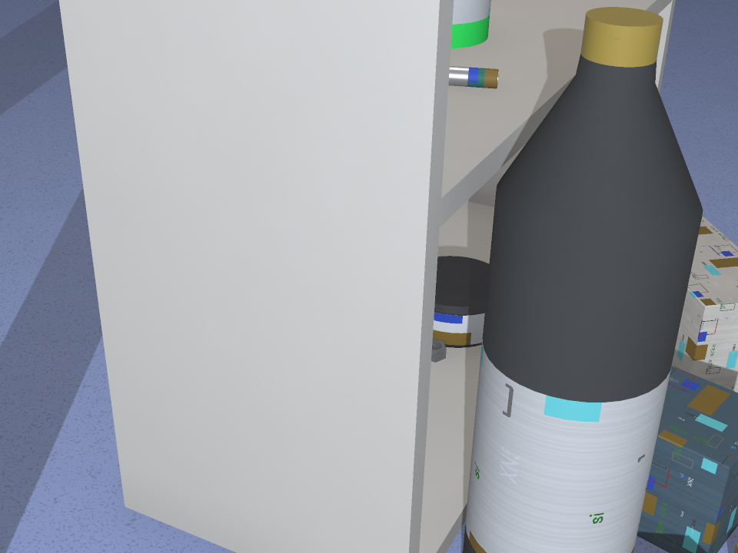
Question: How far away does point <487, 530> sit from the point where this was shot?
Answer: 49.3 centimeters

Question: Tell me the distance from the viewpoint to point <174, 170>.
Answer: 45.7 centimeters

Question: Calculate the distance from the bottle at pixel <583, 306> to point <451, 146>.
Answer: 10.6 centimeters

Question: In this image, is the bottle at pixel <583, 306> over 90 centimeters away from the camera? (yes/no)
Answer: No

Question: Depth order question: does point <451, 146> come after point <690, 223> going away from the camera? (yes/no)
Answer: Yes

